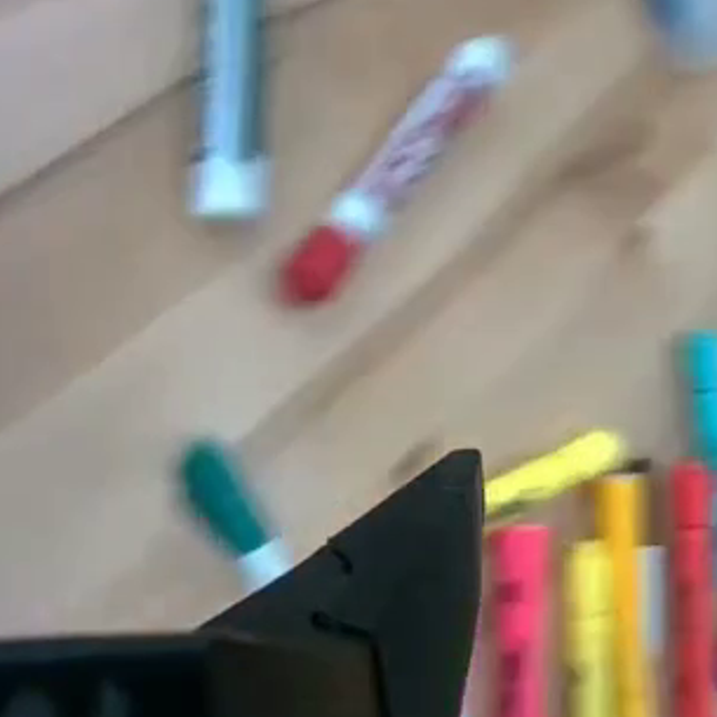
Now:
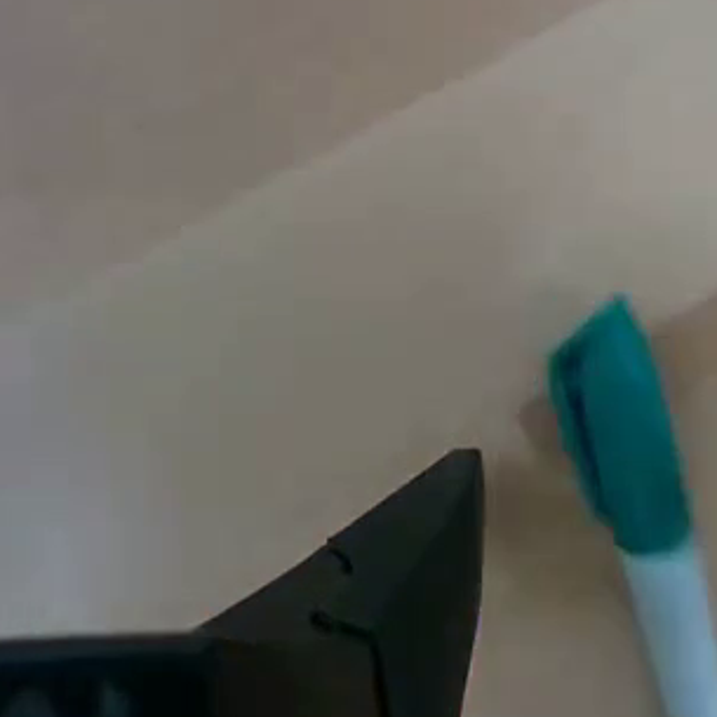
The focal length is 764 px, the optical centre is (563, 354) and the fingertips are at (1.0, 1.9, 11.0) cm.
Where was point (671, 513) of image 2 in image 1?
[259, 530]
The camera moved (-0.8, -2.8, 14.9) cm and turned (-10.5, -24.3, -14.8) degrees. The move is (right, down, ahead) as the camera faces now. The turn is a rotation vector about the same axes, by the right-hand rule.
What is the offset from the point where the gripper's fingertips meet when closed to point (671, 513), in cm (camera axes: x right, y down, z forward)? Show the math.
Same point in image 1: (259, 530)
Lens distortion: small
With the camera's turn undone = (259, 530) rotated by (10.5, 24.3, 14.8) degrees = (584, 343)
Disparity in y = 343 - 513 = -170 px
Pixels from centre = 343 - 354 = -11 px
Depth = (focal length × move down - pixels from centre × move ahead) / disparity = (764 × (-2.8) - (-11) × 14.9) / (-170) = (-2139.2 - (-163.9)) / (-170) = -1975.3 / (-170) = 11.6 cm
Right of the camera = (x - centre x) × depth / focal length = (671 - 563) × 11.6 / 764 = 1.6 cm
Down from the camera = (y - centre y) × depth / focal length = (513 - 354) × 11.6 / 764 = 2.4 cm
Offset = (right, down, depth) - fingertips = (1.6, 2.4, 11.6) - (1.0, 1.9, 11.0) = (0.6, 0.5, 0.6) cm
Between the fingers? yes
